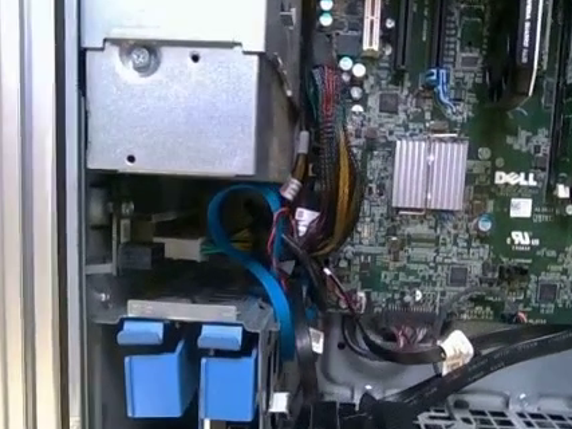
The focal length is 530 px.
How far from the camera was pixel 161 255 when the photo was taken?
0.771ft

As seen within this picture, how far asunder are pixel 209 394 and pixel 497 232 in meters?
0.210

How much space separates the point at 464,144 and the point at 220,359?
0.199 m

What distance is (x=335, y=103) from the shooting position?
10.22 inches

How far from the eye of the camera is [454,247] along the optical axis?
32.8 cm

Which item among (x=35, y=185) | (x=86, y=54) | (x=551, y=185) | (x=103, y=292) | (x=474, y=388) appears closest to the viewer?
(x=86, y=54)

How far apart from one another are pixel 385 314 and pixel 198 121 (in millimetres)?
193

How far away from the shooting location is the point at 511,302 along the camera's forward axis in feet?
1.069

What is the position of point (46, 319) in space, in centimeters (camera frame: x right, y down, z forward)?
(-16.9, 7.5, 37.8)

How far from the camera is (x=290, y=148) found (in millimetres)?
312

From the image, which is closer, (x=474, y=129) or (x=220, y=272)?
(x=220, y=272)

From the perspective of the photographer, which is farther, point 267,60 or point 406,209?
point 406,209

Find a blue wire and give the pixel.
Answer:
(265, 278)

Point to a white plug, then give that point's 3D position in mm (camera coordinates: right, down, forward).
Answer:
(449, 349), at (103, 85, 322)

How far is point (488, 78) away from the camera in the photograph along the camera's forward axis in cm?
29.4

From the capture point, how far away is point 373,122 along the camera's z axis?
1.078 ft

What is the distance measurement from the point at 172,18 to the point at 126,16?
1.6 centimetres

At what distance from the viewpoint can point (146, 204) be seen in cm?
23.8

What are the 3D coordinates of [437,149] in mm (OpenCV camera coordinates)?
(92, -39, 319)
